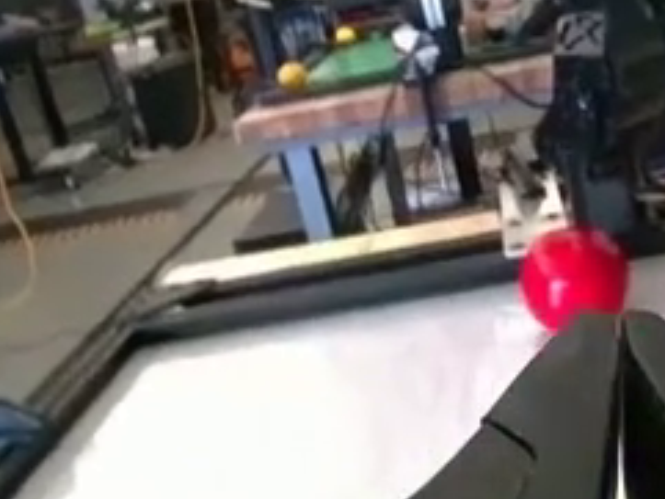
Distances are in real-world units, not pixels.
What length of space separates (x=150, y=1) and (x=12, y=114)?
0.915 metres

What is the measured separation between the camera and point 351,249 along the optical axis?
2.521 feet

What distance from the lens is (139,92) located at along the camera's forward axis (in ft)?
16.711

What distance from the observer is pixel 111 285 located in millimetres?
3762

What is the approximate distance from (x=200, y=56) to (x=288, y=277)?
4447 mm

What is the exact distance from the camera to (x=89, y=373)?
25.64 inches

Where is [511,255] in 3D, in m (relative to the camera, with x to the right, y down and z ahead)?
(0.129, 0.004, 0.638)

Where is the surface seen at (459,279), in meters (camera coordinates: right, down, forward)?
(0.093, 0.022, 0.651)

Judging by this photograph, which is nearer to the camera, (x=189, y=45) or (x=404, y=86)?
(x=404, y=86)

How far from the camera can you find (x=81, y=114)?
511.5 centimetres

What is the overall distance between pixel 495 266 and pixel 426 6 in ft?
3.290

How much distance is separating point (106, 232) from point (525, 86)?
323.2cm

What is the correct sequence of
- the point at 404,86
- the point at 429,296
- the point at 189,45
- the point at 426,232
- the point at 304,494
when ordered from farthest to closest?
the point at 189,45
the point at 404,86
the point at 426,232
the point at 429,296
the point at 304,494

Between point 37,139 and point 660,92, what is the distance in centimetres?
483.9

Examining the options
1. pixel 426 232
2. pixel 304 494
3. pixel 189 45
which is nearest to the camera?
pixel 304 494

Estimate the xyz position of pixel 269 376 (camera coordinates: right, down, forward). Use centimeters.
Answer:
(-3.7, 8.1, 60.3)

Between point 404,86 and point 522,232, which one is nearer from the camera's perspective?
point 522,232

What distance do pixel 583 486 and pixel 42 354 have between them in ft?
10.994

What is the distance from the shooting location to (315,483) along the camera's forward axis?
0.467m

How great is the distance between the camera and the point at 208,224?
4.228 metres

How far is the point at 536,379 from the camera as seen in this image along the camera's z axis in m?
0.083

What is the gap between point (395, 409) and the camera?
51.2 cm

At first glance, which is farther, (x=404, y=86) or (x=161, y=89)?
(x=161, y=89)
